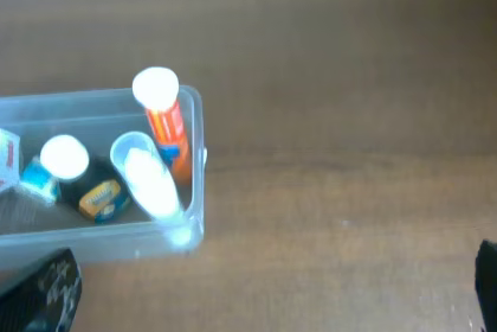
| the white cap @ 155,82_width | 3.4 centimeters |
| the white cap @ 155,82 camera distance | 29.6 centimeters |
